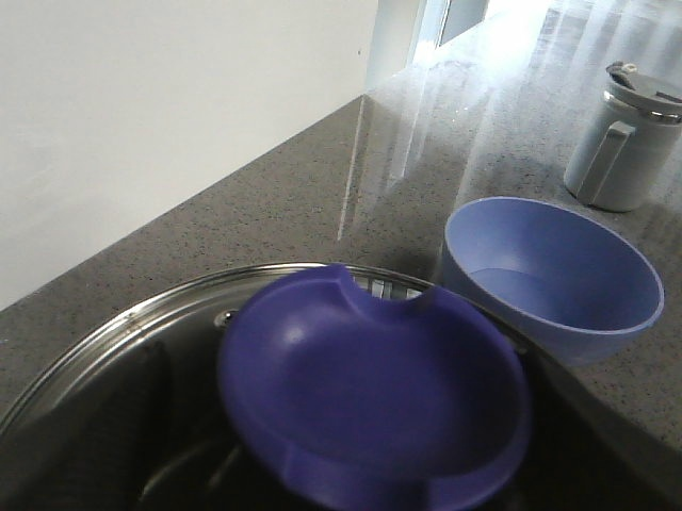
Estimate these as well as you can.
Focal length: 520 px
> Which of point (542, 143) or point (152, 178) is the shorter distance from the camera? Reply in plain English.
Pretty sure it's point (152, 178).
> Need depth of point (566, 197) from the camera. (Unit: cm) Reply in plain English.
That's 58.0 cm.
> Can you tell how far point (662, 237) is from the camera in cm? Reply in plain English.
Roughly 53.6 cm.
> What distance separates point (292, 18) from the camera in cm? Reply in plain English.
Roughly 50.7 cm.
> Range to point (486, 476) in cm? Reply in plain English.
Point (486, 476) sits about 8.0 cm away.
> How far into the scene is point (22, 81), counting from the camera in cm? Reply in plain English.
29.4 cm, roughly.
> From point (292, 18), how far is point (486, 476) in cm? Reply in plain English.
My estimate is 49.7 cm.
